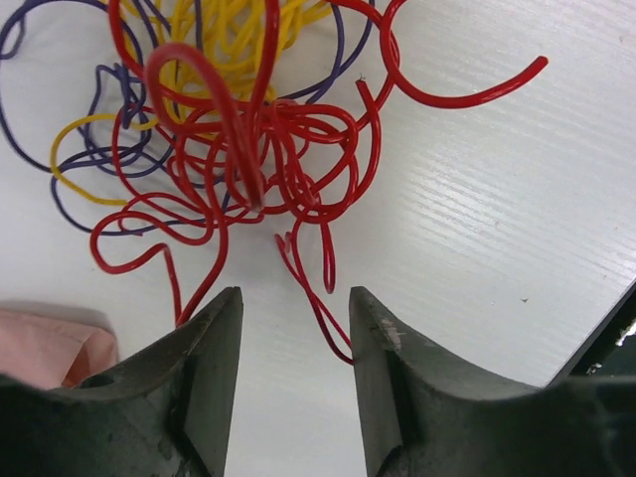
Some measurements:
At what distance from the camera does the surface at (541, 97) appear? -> 15.0 cm or so.
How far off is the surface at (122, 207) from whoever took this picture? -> About 18.1 cm from the camera.
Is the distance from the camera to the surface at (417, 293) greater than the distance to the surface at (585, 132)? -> yes
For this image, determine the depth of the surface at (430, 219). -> The depth is 17.1 cm.
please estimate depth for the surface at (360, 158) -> 16.2 cm, roughly.
